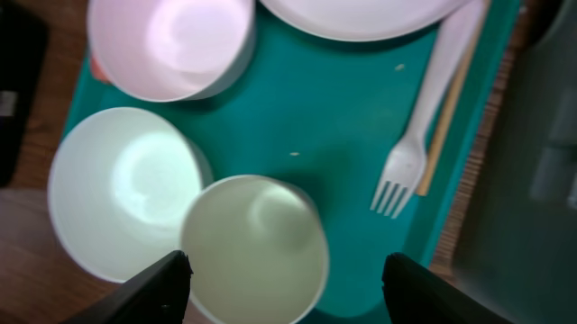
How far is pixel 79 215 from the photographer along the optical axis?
0.711 ft

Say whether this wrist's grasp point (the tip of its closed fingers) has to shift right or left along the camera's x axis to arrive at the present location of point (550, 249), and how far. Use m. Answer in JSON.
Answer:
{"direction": "right", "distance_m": 0.116}

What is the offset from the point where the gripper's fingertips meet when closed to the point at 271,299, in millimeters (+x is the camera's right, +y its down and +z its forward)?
(-7, 41, 64)

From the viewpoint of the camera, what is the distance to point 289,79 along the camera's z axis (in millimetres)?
224

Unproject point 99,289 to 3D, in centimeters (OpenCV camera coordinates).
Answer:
(-16.6, 11.5, 25.9)

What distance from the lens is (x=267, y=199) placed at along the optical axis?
0.22 metres

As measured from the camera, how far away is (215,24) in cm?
23.4

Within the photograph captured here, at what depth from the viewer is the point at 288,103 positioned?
22.4cm

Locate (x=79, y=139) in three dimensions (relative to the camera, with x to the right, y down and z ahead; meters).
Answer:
(-0.147, -0.016, 0.207)

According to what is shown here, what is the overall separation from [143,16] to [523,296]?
30.3cm

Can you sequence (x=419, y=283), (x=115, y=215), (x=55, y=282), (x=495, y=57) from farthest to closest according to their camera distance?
(x=55, y=282)
(x=115, y=215)
(x=495, y=57)
(x=419, y=283)

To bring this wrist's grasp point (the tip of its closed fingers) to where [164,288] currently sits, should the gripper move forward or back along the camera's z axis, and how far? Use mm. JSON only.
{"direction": "back", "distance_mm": 18}

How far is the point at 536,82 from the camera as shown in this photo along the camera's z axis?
16.9 cm

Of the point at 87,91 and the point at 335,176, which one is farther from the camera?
the point at 87,91

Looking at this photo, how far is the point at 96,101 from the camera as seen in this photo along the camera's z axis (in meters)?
0.25

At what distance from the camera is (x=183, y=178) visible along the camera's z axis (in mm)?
237

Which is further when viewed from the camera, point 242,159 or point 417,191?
point 242,159

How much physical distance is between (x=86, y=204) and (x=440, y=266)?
267 millimetres

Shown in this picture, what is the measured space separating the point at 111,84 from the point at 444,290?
270 millimetres

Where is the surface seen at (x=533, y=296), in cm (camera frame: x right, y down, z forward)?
(11.0, 6.1, 13.0)

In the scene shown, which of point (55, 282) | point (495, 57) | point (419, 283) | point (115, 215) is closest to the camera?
point (419, 283)

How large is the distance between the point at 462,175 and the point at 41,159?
360mm

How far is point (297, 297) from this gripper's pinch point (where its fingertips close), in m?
0.07

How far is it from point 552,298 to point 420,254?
0.08 meters

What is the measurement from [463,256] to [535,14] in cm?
17.0

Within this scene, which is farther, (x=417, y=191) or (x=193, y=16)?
(x=193, y=16)

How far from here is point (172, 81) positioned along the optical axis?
9.25 inches
